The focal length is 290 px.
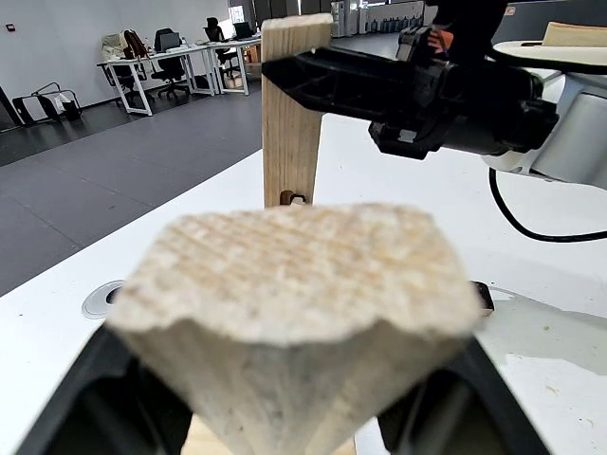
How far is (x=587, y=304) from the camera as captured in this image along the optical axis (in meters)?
0.280

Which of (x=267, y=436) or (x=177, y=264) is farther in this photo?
(x=267, y=436)

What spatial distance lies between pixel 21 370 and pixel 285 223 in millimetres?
394

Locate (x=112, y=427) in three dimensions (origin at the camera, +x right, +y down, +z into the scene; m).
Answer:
(-0.034, 0.035, 0.053)

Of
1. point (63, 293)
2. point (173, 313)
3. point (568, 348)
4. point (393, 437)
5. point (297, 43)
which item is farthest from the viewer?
point (63, 293)

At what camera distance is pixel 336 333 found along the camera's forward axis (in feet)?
0.129

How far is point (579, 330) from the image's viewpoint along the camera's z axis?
0.260 m

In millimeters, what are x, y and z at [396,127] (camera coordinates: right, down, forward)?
(57, -65, 168)

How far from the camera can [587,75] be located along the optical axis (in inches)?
6.93

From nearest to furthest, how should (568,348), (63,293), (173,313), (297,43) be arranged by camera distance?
(173,313) → (297,43) → (568,348) → (63,293)

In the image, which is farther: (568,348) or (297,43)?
(568,348)

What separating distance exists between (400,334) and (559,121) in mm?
225

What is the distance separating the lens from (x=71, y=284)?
0.390 metres

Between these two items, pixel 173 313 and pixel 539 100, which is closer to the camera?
pixel 173 313

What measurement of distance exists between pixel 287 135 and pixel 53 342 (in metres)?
0.347

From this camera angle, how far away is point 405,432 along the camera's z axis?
6.3 cm

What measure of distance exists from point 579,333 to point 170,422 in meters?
0.345

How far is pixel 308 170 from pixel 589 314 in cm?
30.5

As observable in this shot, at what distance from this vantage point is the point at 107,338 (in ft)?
0.173

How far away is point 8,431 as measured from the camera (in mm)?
240

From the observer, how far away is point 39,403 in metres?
0.260

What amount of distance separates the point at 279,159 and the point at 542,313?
29.2cm

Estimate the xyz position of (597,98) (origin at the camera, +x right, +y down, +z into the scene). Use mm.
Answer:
(183, -86, 172)
